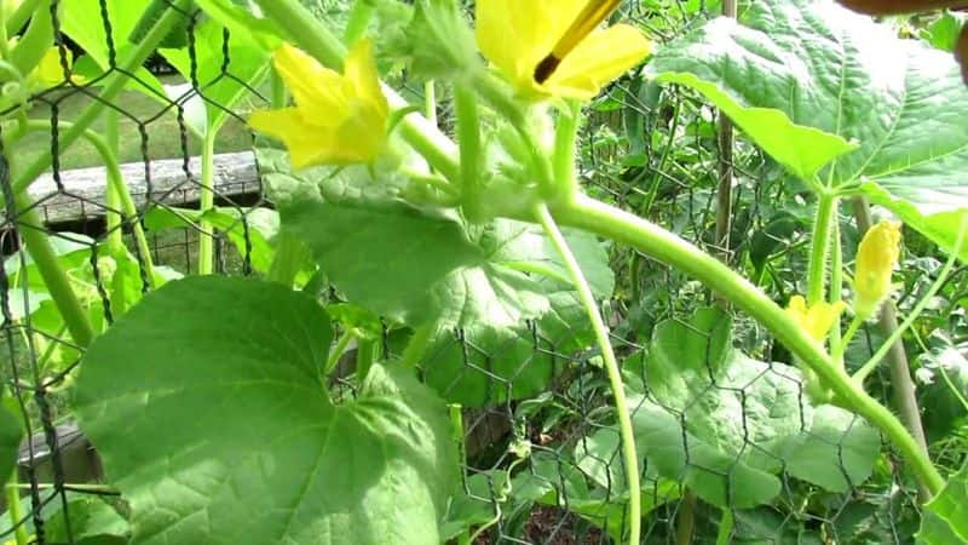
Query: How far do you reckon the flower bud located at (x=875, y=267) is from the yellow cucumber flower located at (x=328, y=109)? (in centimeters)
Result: 36.6
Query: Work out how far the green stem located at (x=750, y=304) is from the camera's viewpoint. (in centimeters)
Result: 82.8
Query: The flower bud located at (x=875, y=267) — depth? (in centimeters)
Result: 90.3
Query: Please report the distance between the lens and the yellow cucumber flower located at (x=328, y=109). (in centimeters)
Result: 70.8
